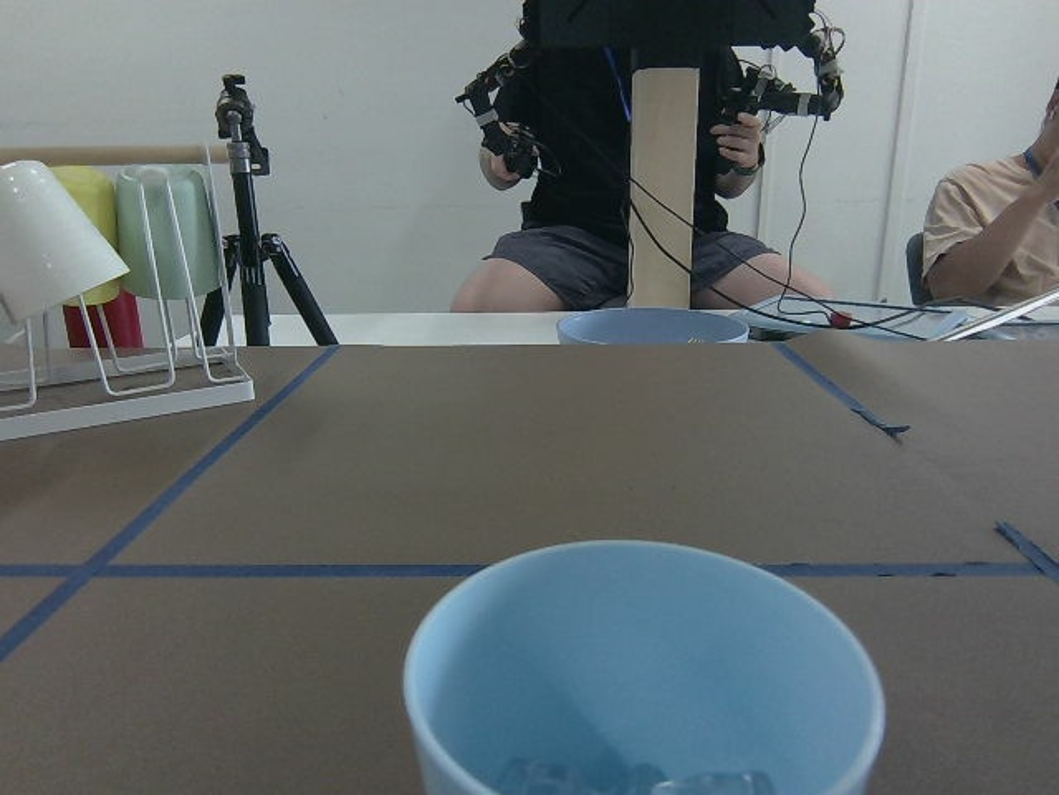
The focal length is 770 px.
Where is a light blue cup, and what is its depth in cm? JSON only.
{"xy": [601, 658], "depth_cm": 16.3}
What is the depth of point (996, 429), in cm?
47.3
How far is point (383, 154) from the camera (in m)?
2.436
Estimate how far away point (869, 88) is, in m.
2.415
